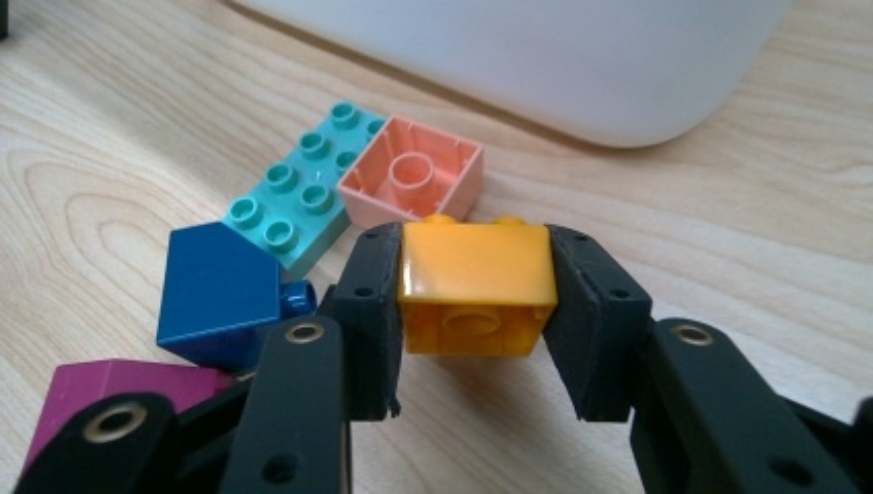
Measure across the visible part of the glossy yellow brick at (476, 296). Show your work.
Physical size ≈ 2.8 cm
Opposite edges: (475, 355), (479, 225)
Size in the image = √((479 − 475)² + (355 − 225)²) = 130 px
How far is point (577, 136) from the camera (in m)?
0.147
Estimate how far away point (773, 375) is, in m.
0.114
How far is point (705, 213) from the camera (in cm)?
13.9
